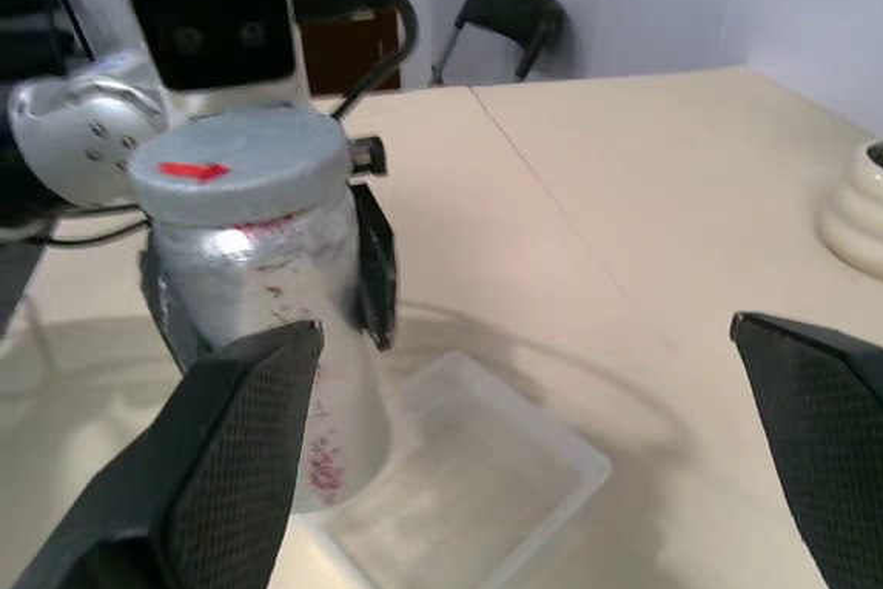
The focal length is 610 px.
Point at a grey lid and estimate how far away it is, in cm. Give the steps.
Pixel: (279, 162)
Opposite edges: (132, 181), (347, 152)
Apparent size = sqrt((347 - 132)**2 + (181 - 152)**2) = 217 px
True size ~ 4.8 cm
Depth = focal length * true size / apparent size = 610 * 4.8 / 217 = 13.5 cm
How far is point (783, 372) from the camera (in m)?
0.088
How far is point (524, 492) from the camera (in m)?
0.301
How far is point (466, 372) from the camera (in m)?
0.365
